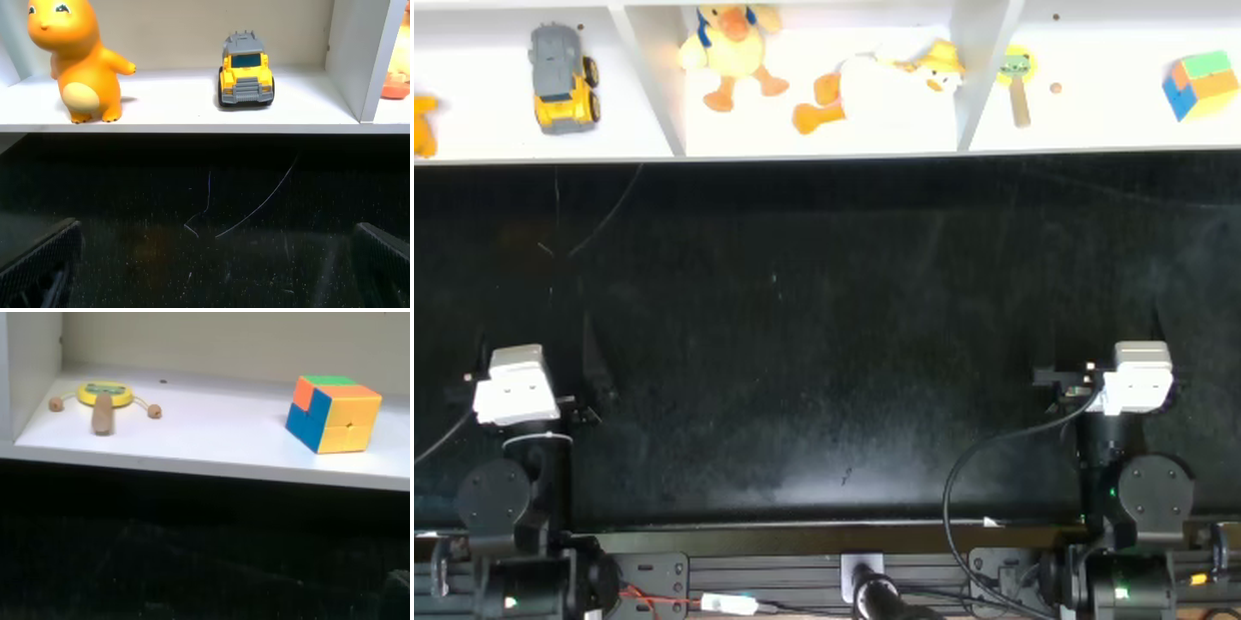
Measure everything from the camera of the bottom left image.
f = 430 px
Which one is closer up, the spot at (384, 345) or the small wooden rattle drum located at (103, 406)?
small wooden rattle drum located at (103, 406)
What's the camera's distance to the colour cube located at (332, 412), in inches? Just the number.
14.0
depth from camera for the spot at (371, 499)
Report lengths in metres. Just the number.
0.476
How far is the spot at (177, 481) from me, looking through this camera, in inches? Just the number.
17.6
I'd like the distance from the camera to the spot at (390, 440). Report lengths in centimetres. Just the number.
43.3
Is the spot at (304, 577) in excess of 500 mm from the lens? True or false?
False
